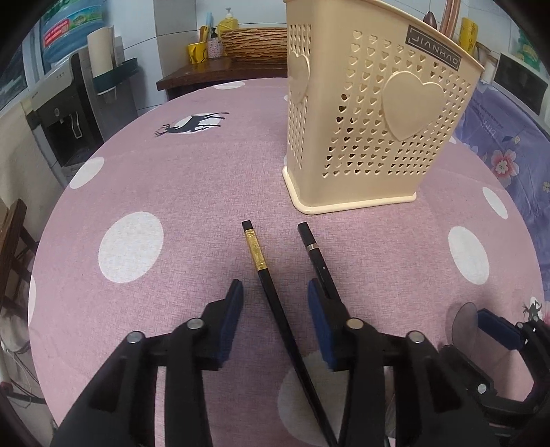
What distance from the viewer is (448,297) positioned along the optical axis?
122 millimetres

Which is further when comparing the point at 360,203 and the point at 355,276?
the point at 360,203

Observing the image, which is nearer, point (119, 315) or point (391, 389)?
point (391, 389)

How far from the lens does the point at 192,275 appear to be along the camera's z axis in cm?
13.2

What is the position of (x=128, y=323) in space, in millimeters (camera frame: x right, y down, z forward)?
(-100, 63, 108)

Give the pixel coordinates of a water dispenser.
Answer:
(65,113)

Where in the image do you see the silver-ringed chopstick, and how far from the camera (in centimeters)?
[315,251], 13.9 centimeters

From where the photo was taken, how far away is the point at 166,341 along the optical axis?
0.065 meters

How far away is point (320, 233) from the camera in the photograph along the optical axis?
0.507 feet

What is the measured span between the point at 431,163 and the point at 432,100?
7.0 cm

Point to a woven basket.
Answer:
(254, 39)

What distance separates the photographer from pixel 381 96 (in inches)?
3.43

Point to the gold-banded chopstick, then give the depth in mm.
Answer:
[255, 252], 141 mm

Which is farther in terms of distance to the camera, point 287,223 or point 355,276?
point 287,223

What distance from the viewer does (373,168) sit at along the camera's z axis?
0.137 m

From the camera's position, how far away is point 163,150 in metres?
0.221

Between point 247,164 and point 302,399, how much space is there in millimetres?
199

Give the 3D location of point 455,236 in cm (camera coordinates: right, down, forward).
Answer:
(18.4, 0.6, 15.7)

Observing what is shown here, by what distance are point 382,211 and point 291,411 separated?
0.168 m

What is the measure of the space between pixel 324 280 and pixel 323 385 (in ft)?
0.218

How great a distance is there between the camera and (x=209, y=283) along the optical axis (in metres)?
0.130
